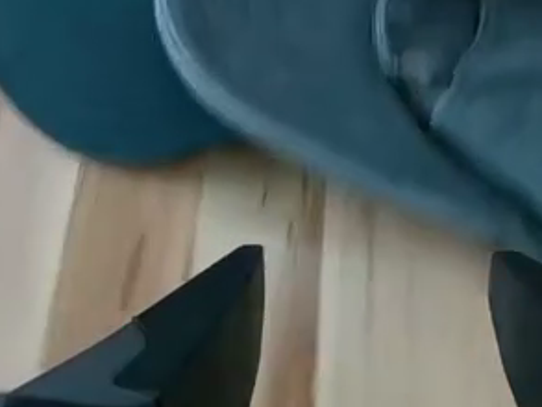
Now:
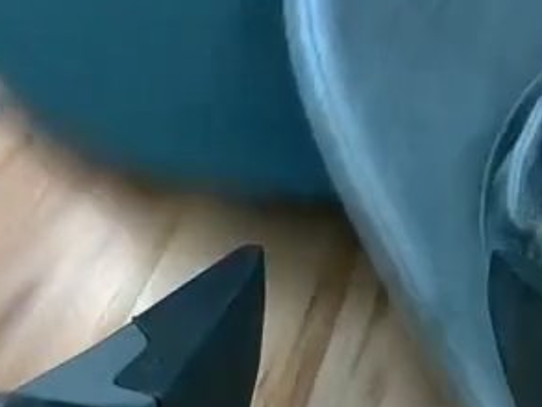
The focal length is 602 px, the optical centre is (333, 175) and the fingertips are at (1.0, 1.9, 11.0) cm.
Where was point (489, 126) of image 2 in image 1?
[362, 8]
